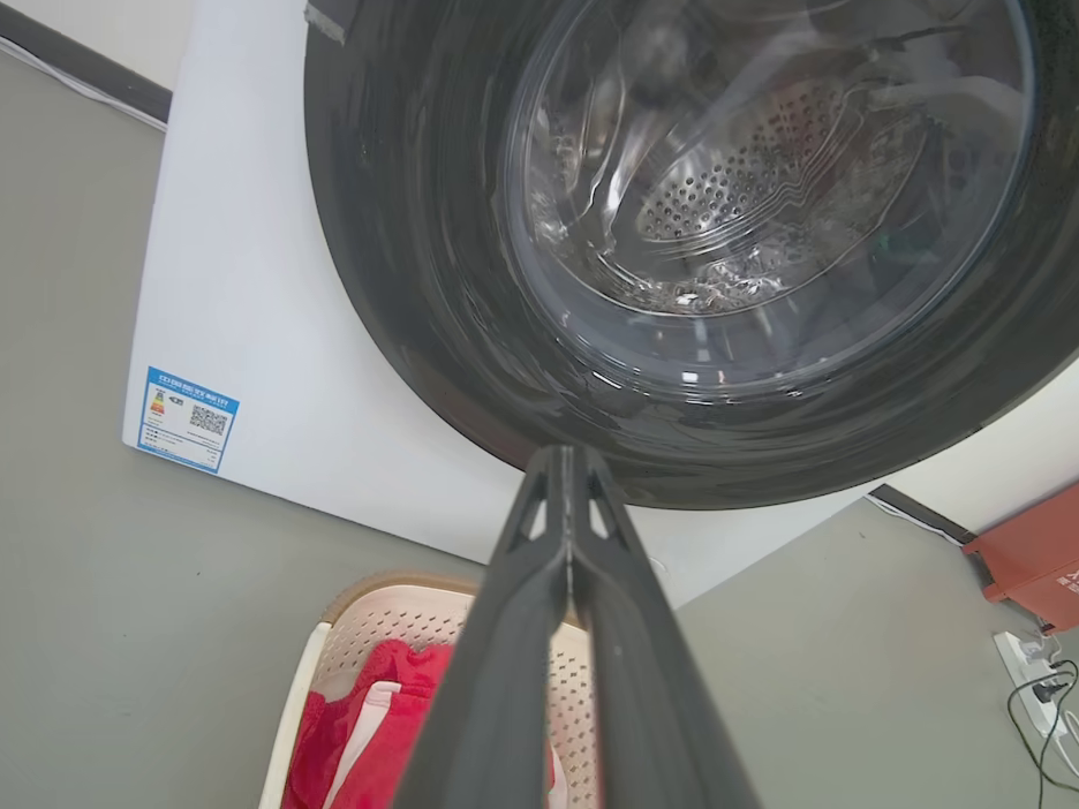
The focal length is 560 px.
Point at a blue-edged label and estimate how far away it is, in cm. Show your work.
Position in the image: (190, 413)
Endpoints: (143, 407), (228, 435)
Size in pixels = sqrt((228 - 143)^2 + (435 - 407)^2) = 89 px
Real size ≈ 6.9 cm
Depth = focal length * real size / size in pixels = 560 * 6.9 / 89 = 43.4 cm
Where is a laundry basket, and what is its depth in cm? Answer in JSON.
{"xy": [400, 606], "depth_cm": 41.7}
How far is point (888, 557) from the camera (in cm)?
109.7
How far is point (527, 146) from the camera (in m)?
0.32
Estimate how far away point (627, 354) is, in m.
0.41
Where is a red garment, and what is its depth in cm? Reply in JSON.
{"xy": [410, 666], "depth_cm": 41.7}
